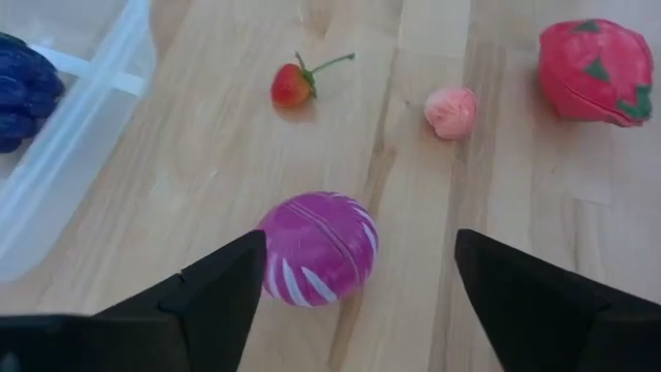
> If you measured straight from the spot at pixel <94, 189> to the spot at pixel <578, 345> with a ruler, what would you get?
213 mm
> What's the distance between the spot at pixel <558, 197> and the spot at pixel <135, 118>?
249 mm
> How much farther into the scene does the spot at pixel <198, 188> lie than the spot at pixel <578, 345>?
122 mm
> Depth estimate for the spot at pixel <50, 212>, please.
172 mm
> Tell me how far into the scene the spot at pixel <135, 118> sits, measured from the camera.
195 mm
